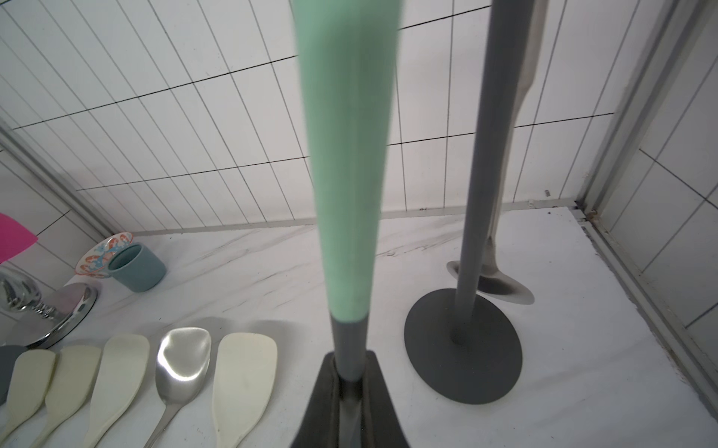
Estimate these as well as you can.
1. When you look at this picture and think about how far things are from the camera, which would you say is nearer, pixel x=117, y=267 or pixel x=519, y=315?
pixel x=519, y=315
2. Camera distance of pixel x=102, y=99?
approx. 49.0 centimeters
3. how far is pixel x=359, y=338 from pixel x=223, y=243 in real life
approx. 59.5 centimeters
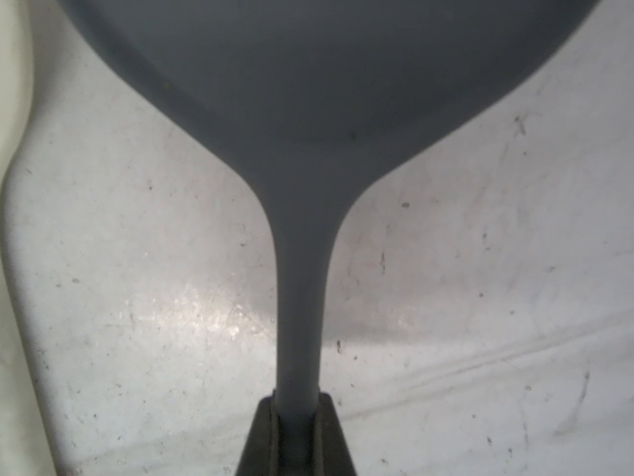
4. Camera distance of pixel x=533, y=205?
approx. 9.9 centimeters
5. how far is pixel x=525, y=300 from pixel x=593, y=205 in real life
approx. 3.2 centimeters
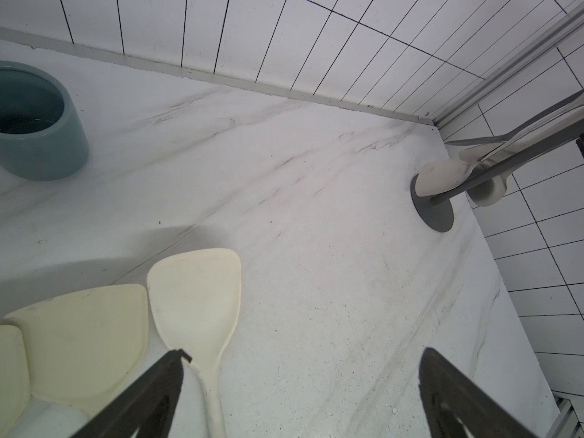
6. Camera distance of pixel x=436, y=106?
approx. 70.7 centimeters
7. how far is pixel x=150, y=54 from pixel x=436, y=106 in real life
approx. 71.5 centimeters
